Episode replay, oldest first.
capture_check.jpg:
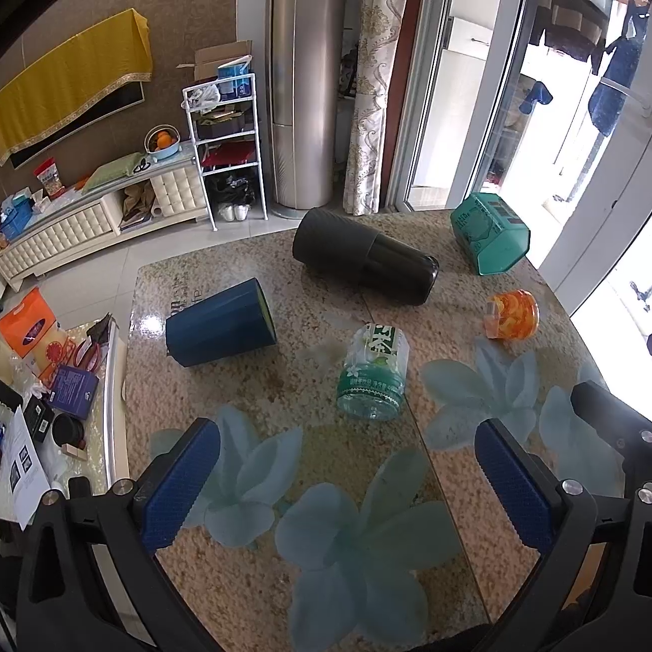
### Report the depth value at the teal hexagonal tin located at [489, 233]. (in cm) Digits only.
38.3

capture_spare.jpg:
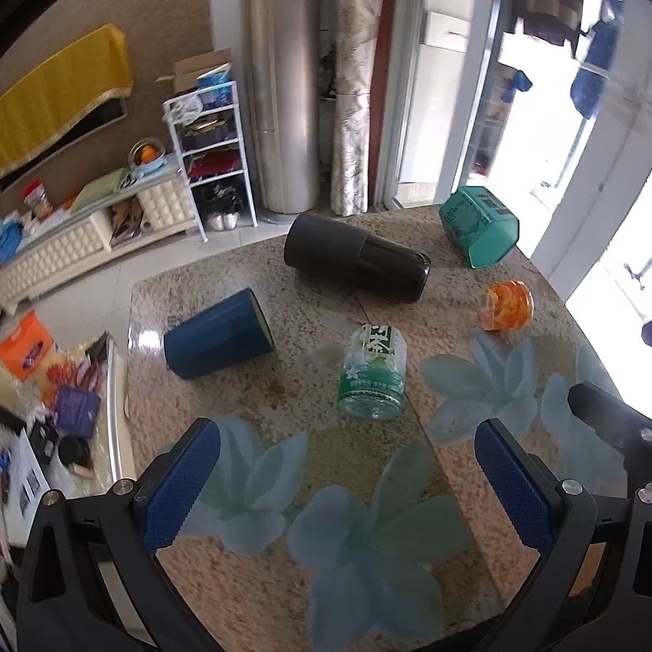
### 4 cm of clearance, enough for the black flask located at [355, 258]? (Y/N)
N

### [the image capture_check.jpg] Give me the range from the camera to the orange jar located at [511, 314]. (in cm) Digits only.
34.1

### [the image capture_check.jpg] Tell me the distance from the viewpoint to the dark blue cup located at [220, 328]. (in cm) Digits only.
29.5

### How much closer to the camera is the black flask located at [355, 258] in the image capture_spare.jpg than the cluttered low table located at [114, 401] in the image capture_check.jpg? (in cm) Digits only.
26.3

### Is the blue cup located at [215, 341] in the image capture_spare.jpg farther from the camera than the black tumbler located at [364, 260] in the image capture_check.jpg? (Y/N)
N

